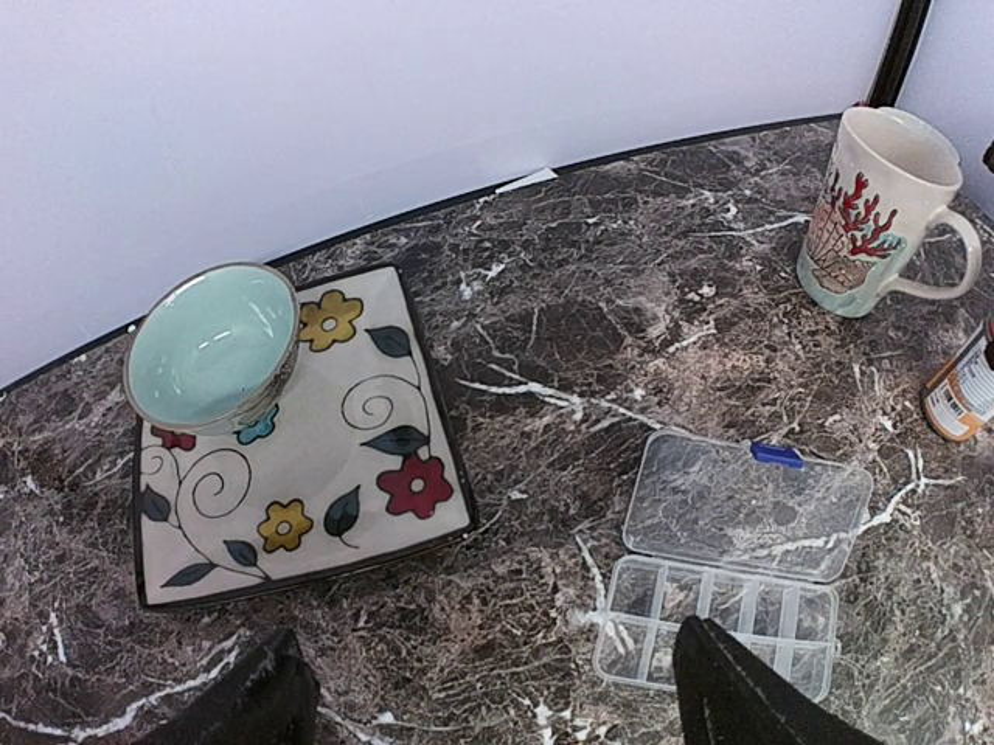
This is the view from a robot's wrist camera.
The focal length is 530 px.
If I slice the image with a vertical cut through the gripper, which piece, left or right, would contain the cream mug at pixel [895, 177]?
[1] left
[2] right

[2] right

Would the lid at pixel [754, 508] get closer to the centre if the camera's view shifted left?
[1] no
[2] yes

[1] no

